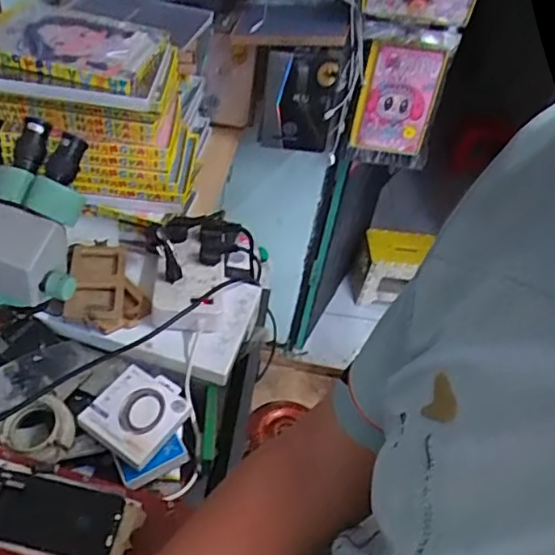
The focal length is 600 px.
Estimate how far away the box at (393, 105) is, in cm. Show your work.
Edges: (412, 45), (387, 153)
True size: about 23.3 cm
Apparent size = sqrt((412 - 387)^2 + (153 - 45)^2) = 111 px
Depth = focal length * true size / apparent size = 600 * 23.3 / 111 = 125.9 cm
